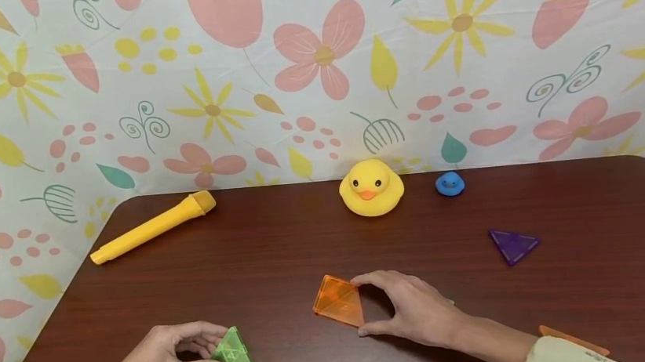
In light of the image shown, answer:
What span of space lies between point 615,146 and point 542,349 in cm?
48.4

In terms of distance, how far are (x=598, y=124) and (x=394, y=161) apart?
1.047ft

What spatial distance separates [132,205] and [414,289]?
2.079 ft

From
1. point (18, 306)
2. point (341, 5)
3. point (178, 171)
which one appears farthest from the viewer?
point (178, 171)

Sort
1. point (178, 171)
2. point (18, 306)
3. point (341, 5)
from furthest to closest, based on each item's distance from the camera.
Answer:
point (178, 171) → point (18, 306) → point (341, 5)

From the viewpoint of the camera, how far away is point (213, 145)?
645mm

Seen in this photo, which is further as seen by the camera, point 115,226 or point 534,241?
point 115,226

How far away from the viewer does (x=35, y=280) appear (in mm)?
559

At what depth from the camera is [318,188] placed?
2.360 feet

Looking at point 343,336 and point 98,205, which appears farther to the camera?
point 98,205

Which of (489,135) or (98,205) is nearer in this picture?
(489,135)

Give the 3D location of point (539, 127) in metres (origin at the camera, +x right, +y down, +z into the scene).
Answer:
(0.343, -0.092, 0.604)

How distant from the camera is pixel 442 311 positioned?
0.411 meters

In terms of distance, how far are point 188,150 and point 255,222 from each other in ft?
0.603

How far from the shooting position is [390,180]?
608 millimetres

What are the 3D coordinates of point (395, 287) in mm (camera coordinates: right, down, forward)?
(87, 143, 440)

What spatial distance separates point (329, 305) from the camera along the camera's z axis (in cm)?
51.0

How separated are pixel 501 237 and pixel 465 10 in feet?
1.118

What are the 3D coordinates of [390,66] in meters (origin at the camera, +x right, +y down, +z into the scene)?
(0.093, -0.174, 0.533)

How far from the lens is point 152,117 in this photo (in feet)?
1.982

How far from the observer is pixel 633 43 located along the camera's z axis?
492 mm

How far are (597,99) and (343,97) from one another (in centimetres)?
37.1

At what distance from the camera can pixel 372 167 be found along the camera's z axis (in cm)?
59.7
